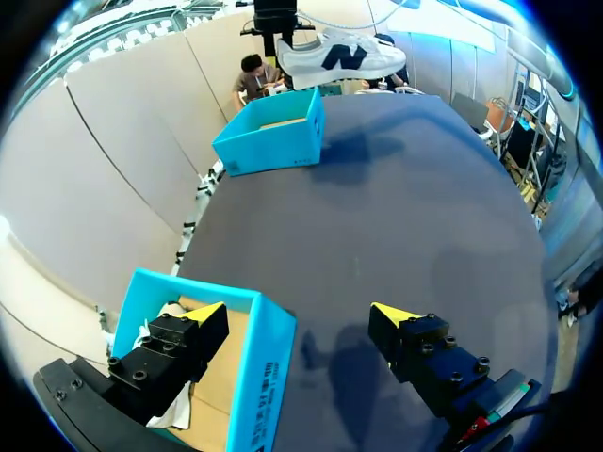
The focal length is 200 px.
How far is point (239, 121) from where the picture was taken? Use inches. Roughly is fine. Answer: That's 26 inches.
Identify the one closer to the camera: point (154, 241) or point (346, 116). Answer: Going with point (346, 116).
Depth to point (276, 107), please. Use inches. Roughly is fine. Answer: Estimated at 29 inches.
Please determine whether point (263, 121) is closer to the camera than point (382, 185). Reply YES or NO. Answer: NO
